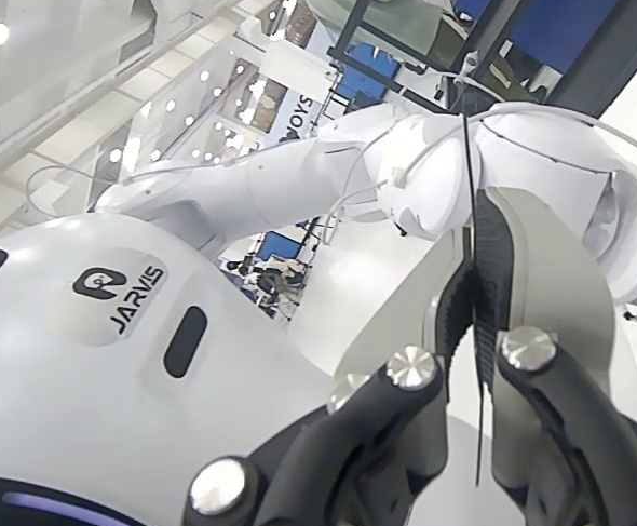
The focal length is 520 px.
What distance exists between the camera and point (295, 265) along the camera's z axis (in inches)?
227.23

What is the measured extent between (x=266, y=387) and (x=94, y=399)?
0.453 ft

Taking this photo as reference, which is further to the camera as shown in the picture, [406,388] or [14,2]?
[14,2]

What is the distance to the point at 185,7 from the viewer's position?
587.3 centimetres

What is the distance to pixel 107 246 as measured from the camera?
19.12 inches

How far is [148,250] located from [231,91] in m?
5.866

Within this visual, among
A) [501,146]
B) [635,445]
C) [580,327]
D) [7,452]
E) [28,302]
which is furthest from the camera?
[28,302]

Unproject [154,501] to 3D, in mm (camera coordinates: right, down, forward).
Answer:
(-111, 169, 412)

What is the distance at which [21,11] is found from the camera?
437.3 cm

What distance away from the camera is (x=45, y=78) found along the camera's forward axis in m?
5.090

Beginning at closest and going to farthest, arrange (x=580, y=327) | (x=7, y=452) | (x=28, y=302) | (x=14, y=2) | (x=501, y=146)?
1. (x=580, y=327)
2. (x=501, y=146)
3. (x=7, y=452)
4. (x=28, y=302)
5. (x=14, y=2)

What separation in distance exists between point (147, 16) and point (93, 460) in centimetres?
619.0

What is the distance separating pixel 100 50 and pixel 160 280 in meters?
5.783

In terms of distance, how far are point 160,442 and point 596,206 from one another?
345 millimetres

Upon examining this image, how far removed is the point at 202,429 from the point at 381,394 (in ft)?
1.244

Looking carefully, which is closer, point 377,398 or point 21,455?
point 377,398

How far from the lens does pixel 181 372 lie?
1.471ft

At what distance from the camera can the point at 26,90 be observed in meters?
4.964

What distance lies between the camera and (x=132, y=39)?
5.738 meters

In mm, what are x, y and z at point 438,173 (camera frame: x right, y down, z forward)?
(63, -46, 256)

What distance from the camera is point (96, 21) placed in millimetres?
5237

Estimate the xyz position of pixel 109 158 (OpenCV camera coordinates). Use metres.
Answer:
(-1.953, -1.031, 5.551)

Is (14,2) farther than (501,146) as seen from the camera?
Yes
